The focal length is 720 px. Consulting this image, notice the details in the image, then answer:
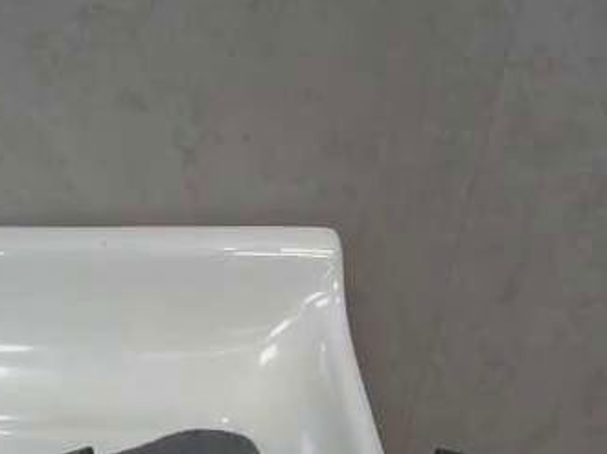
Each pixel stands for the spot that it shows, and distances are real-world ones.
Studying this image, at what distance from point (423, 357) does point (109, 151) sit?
0.809ft

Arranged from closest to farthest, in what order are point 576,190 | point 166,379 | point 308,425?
point 308,425 < point 166,379 < point 576,190

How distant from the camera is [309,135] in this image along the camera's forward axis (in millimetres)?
376

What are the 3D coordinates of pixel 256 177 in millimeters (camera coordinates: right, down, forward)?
(-26, -26, 385)

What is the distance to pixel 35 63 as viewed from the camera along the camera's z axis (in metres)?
0.331

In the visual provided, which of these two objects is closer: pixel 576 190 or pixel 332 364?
pixel 332 364

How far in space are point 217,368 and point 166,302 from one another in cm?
4.4

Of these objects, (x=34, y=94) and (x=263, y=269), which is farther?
(x=263, y=269)

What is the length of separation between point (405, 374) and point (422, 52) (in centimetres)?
21.9

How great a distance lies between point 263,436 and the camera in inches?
13.65

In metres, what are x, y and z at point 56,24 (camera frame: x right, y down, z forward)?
(-0.112, -0.092, 0.324)

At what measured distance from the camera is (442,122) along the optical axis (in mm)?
385

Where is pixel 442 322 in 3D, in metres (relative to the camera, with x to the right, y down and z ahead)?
(0.087, 0.061, 0.463)

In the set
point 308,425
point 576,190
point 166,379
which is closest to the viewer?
point 308,425

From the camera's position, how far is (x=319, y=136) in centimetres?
37.8

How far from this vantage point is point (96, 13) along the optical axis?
0.325 meters

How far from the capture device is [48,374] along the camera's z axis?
1.163 ft

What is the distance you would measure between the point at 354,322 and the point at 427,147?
12.3cm

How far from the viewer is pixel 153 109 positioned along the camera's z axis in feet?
1.162

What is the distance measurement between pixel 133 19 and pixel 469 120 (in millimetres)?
177

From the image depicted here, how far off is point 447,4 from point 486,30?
0.024 m

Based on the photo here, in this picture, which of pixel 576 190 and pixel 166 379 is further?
pixel 576 190

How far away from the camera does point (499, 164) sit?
1.327ft
